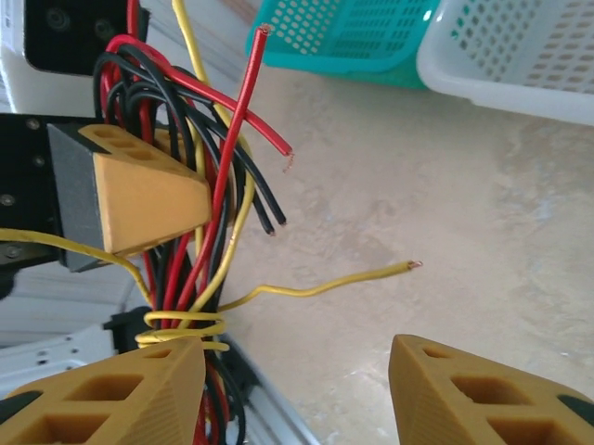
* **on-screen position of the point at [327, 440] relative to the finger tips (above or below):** below
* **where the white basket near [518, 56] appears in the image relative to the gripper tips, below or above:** above
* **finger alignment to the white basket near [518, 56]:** right 0.195 meters and up 0.058 meters
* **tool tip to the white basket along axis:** 0.289 meters
